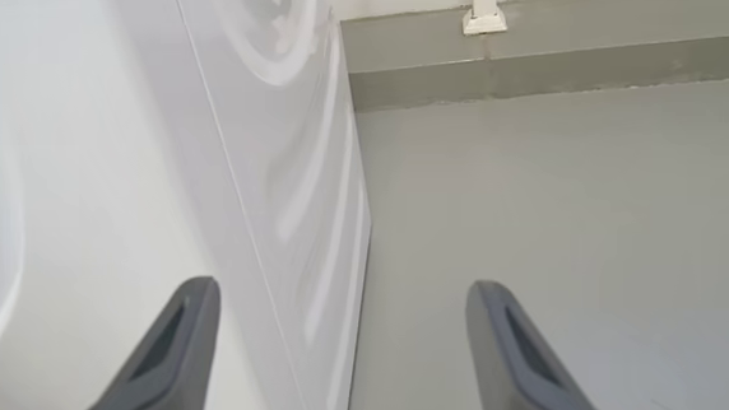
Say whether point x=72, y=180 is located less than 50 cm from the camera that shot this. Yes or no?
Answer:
Yes
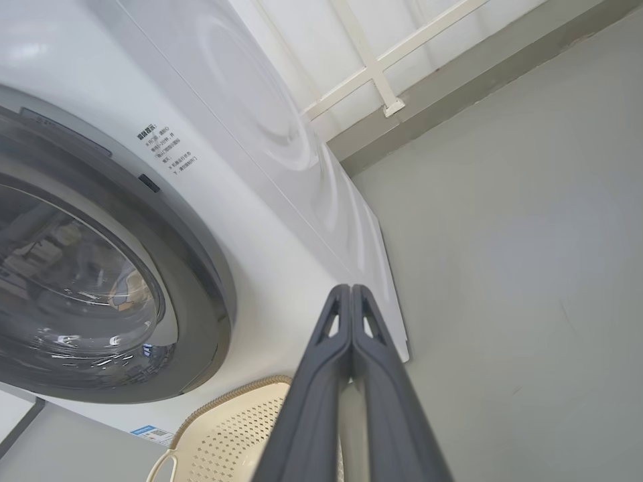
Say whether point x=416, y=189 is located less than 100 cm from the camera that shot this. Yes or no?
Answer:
Yes
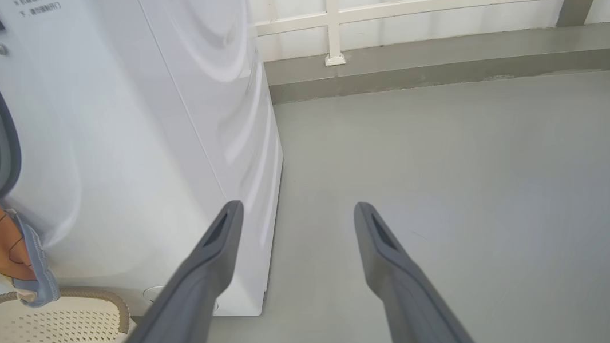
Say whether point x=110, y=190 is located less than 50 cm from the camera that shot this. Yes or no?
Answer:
Yes
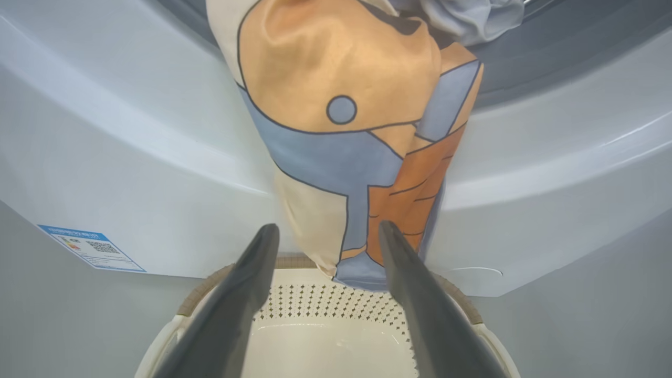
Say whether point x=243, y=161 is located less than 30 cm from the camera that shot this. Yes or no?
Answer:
Yes
